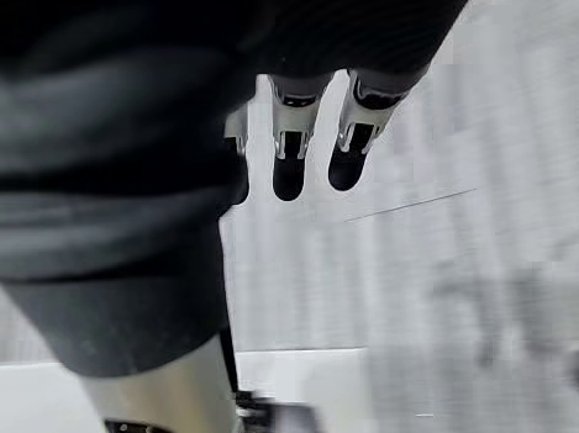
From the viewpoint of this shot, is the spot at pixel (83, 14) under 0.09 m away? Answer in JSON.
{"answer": true}
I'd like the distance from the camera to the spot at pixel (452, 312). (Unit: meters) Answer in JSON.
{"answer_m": 0.56}
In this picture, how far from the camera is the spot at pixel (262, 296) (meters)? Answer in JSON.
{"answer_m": 0.76}
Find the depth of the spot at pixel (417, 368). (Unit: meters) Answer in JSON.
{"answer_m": 0.57}
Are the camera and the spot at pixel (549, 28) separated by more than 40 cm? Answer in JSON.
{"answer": true}
